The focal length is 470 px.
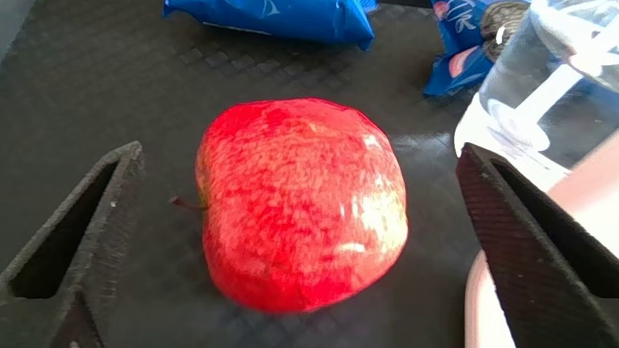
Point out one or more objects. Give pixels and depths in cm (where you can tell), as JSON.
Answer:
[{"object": "black tray", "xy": [12, 88], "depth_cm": 25.9}, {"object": "clear bottle", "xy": [584, 66]}, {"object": "red apple", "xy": [302, 201], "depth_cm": 15.5}]

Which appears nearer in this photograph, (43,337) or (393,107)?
(43,337)

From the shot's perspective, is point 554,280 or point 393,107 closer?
point 554,280

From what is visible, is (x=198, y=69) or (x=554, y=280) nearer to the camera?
(x=554, y=280)

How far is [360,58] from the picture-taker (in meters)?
0.296

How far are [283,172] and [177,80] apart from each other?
0.149 metres

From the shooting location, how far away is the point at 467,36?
263 mm

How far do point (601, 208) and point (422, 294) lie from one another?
90 mm

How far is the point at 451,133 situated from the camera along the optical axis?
0.273 metres

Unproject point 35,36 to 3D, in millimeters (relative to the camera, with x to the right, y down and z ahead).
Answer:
(-174, -88, 283)

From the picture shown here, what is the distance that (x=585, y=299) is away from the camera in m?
0.088

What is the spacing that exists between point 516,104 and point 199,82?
0.555 feet

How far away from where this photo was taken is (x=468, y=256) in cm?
23.7

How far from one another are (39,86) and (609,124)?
0.283 m

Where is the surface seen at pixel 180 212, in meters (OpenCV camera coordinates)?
(-0.064, 0.019, 0.230)

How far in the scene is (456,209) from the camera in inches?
9.88

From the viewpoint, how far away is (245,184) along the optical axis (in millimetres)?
159

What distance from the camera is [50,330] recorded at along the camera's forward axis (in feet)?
0.226
